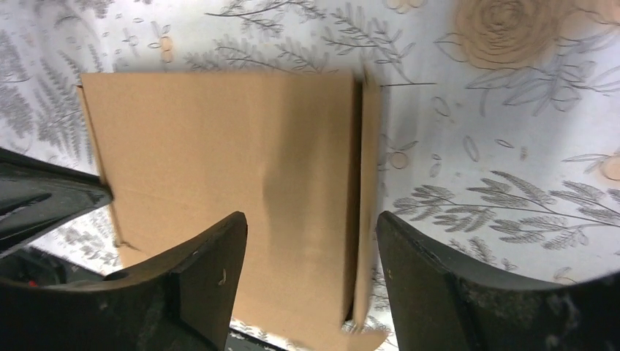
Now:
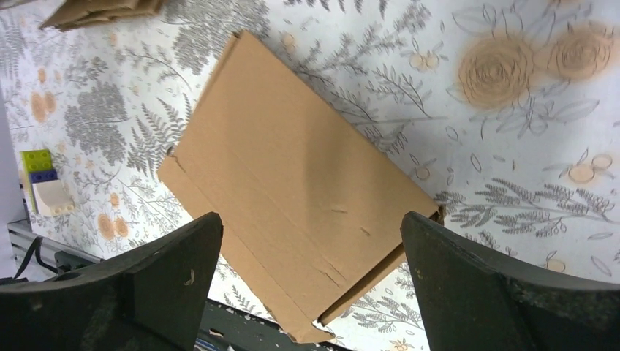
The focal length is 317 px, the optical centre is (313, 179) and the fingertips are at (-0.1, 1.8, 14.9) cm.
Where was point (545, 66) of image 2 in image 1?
[587, 6]
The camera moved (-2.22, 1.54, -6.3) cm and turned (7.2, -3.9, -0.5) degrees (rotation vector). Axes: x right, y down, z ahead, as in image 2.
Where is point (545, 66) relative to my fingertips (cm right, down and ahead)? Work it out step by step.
Same point in image 1: (587, 6)
Lens distortion: small
Without the rotation = (587, 6) rotated by (-7.2, 3.9, 0.5) degrees = (610, 48)
Parallax in x = 610 - 545 = 65 px
Pixels from centre = 610 - 313 = 297 px
Depth = (focal length * move right - pixels from centre * move ahead) / parallax = (317 * (-2.22) - 297 * (-6.3)) / 65 = (-703.74 - (-1871.1)) / 65 = 1167.36 / 65 = 18.0 cm
Right of the camera ≈ 13.4 cm
Down from the camera ≈ -6.5 cm
From the fingertips = (right, down, depth) - fingertips = (13.4, -6.5, 18.0) - (-0.1, 1.8, 14.9) = (13.5, -8.3, 3.1) cm
Between the fingers? no
